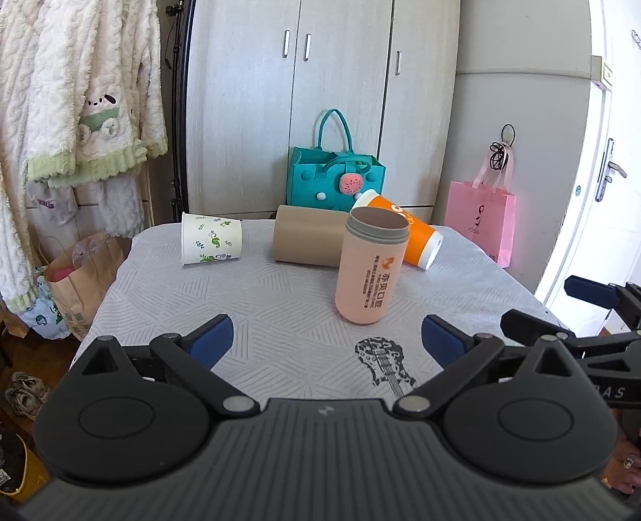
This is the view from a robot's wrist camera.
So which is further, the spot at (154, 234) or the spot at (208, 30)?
spot at (208, 30)
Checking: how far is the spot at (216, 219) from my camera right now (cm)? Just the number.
37.6
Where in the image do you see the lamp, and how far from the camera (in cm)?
Not found
